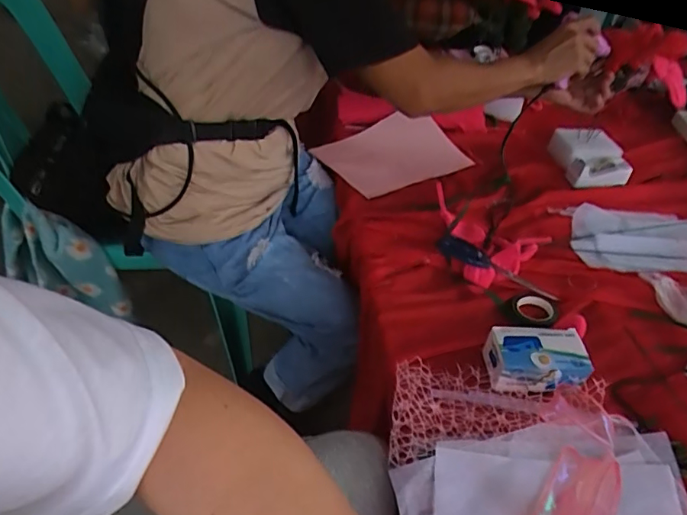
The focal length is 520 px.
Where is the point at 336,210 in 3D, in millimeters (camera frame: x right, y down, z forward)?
(-12, -79, 882)

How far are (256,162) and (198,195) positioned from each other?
9.8cm

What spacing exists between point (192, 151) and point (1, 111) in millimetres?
429

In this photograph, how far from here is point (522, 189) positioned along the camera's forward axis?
3.021ft

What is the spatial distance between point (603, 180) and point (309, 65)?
0.584 meters

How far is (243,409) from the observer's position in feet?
0.914

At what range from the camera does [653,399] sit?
0.594 meters

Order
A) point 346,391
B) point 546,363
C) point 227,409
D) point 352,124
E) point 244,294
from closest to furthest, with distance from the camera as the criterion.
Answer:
point 227,409 → point 546,363 → point 244,294 → point 346,391 → point 352,124

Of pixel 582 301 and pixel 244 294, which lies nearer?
pixel 582 301

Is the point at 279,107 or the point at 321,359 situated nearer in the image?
the point at 279,107

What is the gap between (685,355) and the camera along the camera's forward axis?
2.079ft

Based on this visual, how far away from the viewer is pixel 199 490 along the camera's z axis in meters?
0.257

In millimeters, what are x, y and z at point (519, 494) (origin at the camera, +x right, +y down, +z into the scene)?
(170, 229, 493)

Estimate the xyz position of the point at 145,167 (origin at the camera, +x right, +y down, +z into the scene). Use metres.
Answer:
(-0.283, -0.129, 0.749)

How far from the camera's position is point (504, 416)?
56.6 cm

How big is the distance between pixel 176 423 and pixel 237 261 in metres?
0.502

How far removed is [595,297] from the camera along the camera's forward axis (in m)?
0.710

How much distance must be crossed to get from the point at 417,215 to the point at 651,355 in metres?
0.376

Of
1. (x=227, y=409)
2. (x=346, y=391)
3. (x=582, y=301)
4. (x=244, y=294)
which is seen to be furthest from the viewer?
(x=346, y=391)

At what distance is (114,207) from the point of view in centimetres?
80.5

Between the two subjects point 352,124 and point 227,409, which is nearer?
point 227,409

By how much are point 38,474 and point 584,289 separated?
27.16 inches

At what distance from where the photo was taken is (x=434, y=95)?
2.183 feet
